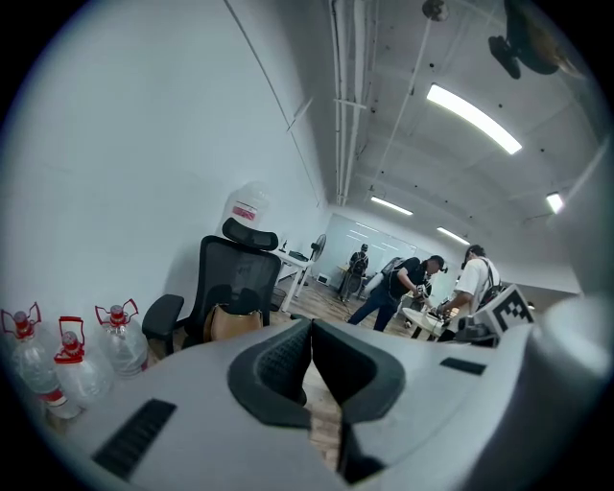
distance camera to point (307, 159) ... 2.12 m
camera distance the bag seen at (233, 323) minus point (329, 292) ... -3.32 m
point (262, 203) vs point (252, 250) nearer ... Point (252, 250)
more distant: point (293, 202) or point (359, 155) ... Point (359, 155)
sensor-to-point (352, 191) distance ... 4.54 m
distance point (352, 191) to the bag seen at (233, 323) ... 4.85 m
